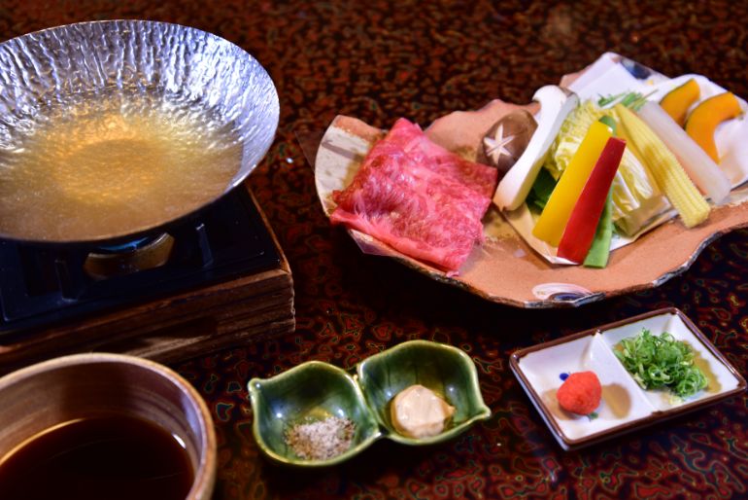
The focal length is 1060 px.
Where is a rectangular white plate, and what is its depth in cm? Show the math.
Position in the image: (617, 378)
Edges: (526, 388), (731, 367)
Apparent size = sqrt((731 - 526)^2 + (388 - 367)^2) = 206 px
Physical size: about 11.6 cm
Distance = focal length * physical size / apparent size = 1060 * 11.6 / 206 = 59.7 cm
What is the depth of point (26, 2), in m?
0.882
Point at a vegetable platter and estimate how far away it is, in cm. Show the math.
Position in the image: (533, 181)
Edges: (323, 207), (746, 166)
Apparent size = sqrt((746 - 323)^2 + (207 - 166)^2) = 425 px
Physical size: about 27.5 cm
Distance = focal length * physical size / apparent size = 1060 * 27.5 / 425 = 68.6 cm
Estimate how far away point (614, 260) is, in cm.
66.6
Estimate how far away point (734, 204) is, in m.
0.694
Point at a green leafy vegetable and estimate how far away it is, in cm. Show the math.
Position in the image: (625, 181)
Edges: (563, 122), (651, 217)
Apparent size = sqrt((651 - 563)^2 + (217 - 122)^2) = 129 px
Physical size: about 8.4 cm
Distance = focal length * physical size / apparent size = 1060 * 8.4 / 129 = 69.0 cm
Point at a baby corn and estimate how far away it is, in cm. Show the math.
Position in the image: (663, 168)
Edges: (617, 105), (702, 221)
Apparent size = sqrt((702 - 617)^2 + (221 - 105)^2) = 144 px
Physical size: about 9.5 cm
Distance = focal length * physical size / apparent size = 1060 * 9.5 / 144 = 69.9 cm
